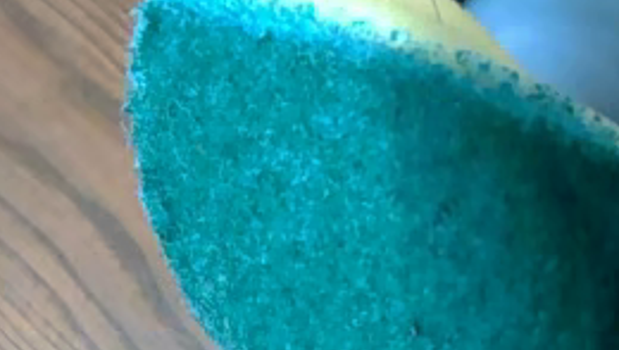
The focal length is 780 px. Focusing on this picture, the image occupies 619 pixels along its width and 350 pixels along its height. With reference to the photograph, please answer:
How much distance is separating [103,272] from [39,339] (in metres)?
0.039

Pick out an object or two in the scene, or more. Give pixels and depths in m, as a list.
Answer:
- green-and-yellow scouring sponge (434, 275): 0.061 m

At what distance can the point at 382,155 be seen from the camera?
6.1 cm

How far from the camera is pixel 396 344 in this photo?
0.063m

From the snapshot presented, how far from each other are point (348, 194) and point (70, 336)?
0.302 metres

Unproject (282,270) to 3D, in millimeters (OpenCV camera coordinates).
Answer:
(-2, 8, 66)

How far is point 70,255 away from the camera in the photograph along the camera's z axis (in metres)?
0.348

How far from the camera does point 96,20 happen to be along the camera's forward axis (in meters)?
0.380

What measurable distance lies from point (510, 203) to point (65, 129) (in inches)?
13.06

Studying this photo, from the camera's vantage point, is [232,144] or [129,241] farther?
[129,241]

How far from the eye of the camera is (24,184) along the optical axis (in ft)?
1.187

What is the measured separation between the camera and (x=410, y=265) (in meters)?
0.062

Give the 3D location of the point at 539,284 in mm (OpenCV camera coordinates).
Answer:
(19, 9, 61)

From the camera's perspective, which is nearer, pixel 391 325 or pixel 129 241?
pixel 391 325

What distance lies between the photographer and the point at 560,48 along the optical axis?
0.332m

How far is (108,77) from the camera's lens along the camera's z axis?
370 mm

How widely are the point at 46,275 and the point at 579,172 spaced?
0.321 m
